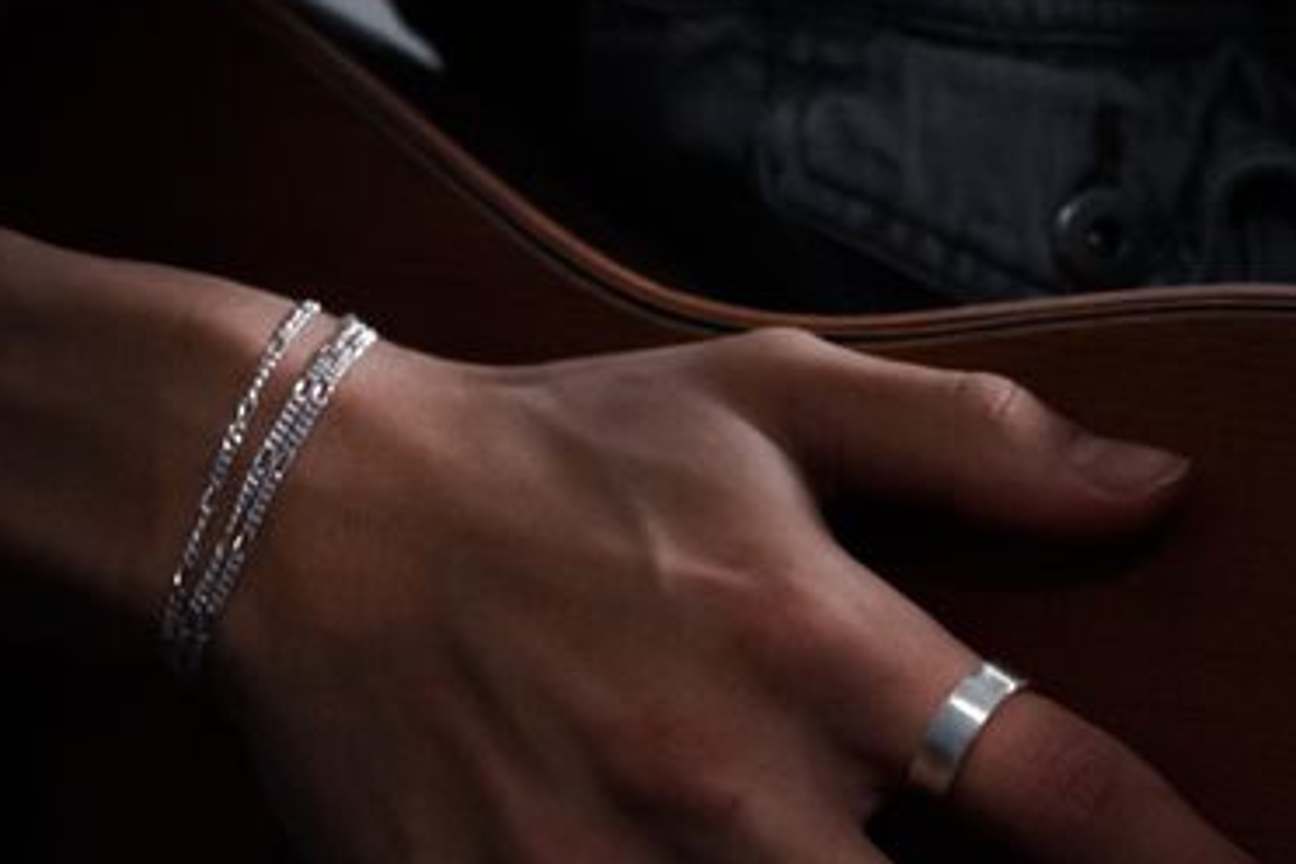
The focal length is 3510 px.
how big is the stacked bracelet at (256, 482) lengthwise Around 64 mm.
